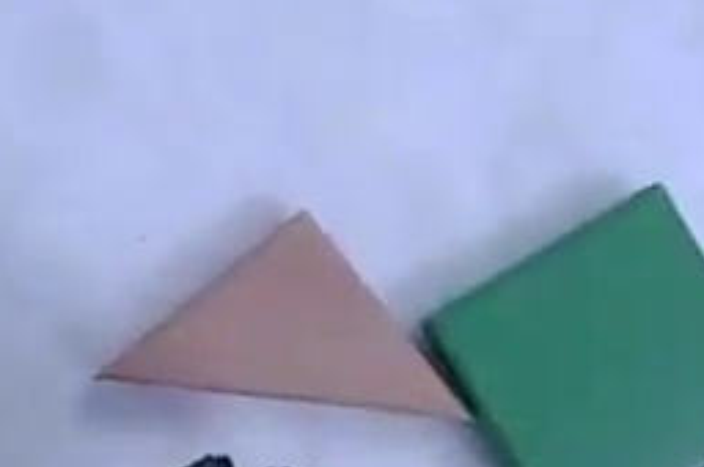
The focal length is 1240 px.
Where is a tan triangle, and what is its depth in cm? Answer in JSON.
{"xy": [287, 328], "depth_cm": 16.0}
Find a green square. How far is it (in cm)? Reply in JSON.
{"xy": [611, 369], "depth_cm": 16.1}
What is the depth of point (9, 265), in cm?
16.4
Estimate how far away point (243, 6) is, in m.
0.165
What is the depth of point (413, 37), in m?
0.166
